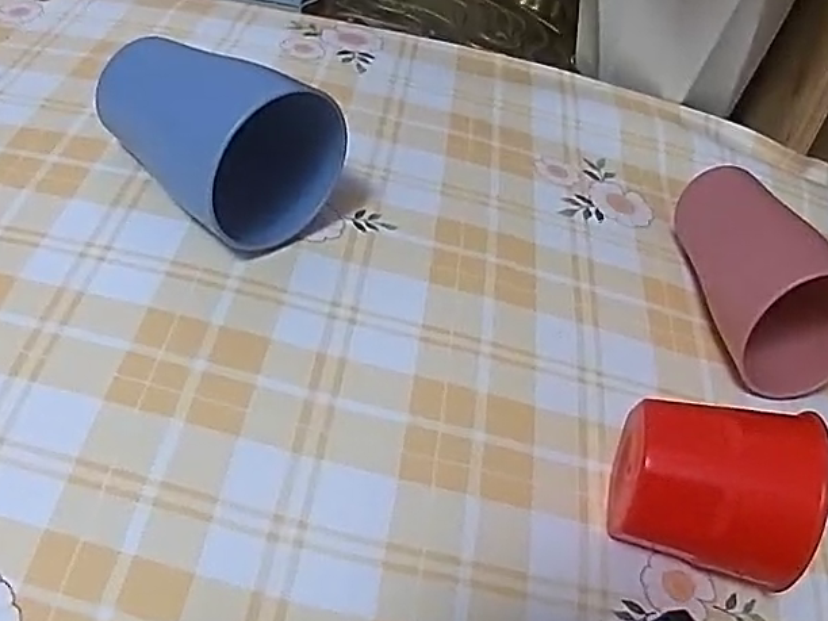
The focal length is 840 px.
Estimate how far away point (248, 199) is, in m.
0.345
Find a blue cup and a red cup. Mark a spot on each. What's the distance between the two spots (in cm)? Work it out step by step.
Blue cup: at (272, 152), depth ≈ 34.4 cm
Red cup: at (723, 487), depth ≈ 23.2 cm
Difference across the image ≈ 19.2 cm
Depth difference = 34.4 − 23.2 = 11.2 cm
Distance = √(difference across the image² + depth difference²) = √(19.2² + 11.2²) = 22.2 cm
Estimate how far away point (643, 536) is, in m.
0.250
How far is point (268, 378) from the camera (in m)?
0.297
